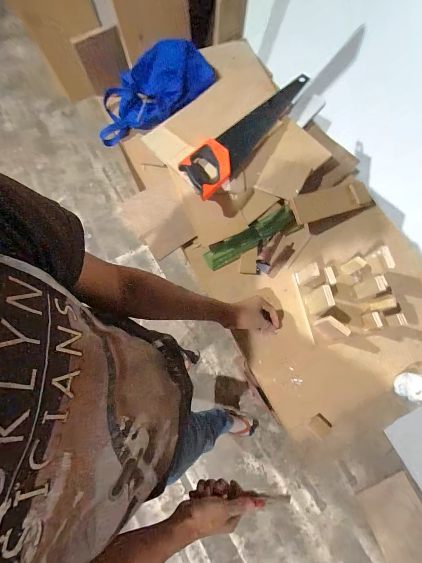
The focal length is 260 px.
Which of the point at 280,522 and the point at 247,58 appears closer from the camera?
the point at 247,58

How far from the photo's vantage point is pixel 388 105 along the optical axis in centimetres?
90.5

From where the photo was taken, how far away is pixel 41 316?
21.1 centimetres

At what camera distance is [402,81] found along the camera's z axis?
33.63 inches

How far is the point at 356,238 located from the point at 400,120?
0.612 meters

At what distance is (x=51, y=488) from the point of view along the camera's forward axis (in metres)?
0.197

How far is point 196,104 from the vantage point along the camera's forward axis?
66.6 centimetres

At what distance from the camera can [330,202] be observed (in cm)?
64.3

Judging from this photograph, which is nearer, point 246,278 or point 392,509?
point 246,278

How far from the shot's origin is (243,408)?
1.244 m

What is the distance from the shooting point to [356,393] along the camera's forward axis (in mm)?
572

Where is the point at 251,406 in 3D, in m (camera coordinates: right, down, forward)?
(0.197, 0.607, 1.249)

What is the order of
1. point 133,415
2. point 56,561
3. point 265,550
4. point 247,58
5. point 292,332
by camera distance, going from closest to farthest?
1. point 56,561
2. point 133,415
3. point 292,332
4. point 247,58
5. point 265,550

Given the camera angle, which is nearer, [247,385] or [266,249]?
[266,249]

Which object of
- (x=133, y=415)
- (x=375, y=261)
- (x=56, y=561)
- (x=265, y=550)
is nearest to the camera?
(x=56, y=561)

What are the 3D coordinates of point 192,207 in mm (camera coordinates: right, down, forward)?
(-47, -190, 657)

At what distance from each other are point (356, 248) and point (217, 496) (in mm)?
627

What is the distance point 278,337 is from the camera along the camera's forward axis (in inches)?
24.45

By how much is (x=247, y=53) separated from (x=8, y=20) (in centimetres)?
155.0

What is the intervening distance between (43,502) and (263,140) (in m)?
0.759

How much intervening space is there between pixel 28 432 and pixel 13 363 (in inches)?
1.93

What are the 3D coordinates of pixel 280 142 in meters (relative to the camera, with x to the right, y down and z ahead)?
(0.181, -0.361, 0.665)

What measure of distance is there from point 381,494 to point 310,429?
100.2 cm
